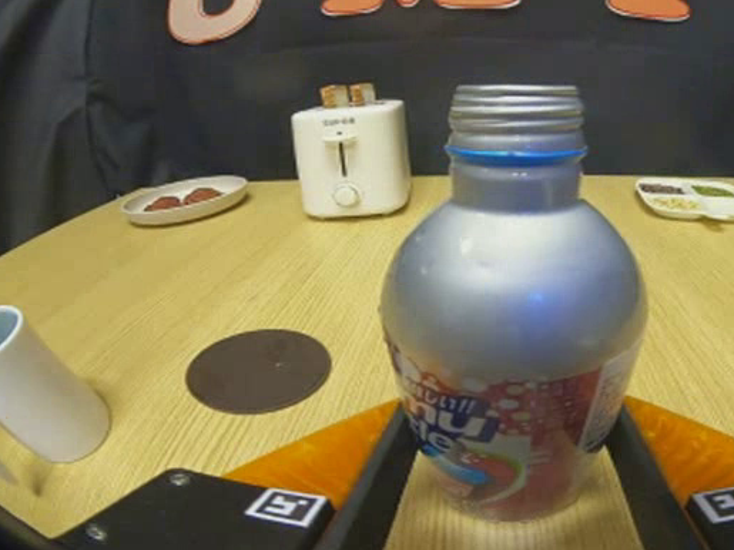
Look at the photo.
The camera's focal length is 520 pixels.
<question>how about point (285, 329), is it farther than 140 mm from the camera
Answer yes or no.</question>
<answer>yes</answer>
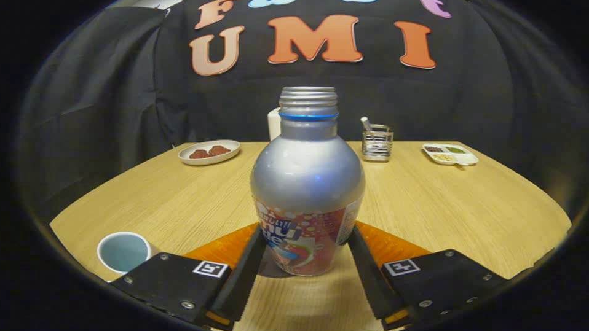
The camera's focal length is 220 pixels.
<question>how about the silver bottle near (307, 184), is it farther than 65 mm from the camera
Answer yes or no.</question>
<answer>yes</answer>
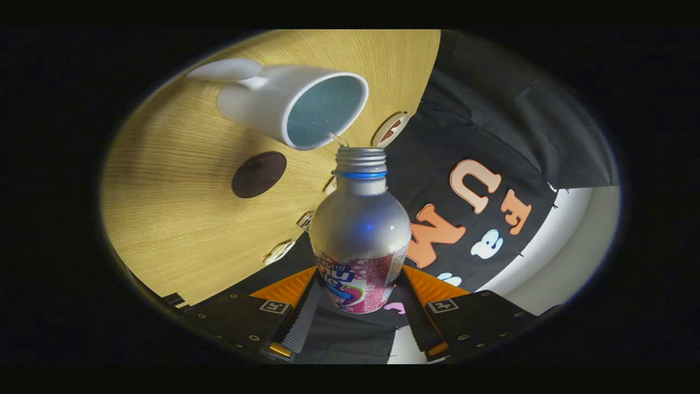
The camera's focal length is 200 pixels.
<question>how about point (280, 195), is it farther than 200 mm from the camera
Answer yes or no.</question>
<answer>yes</answer>
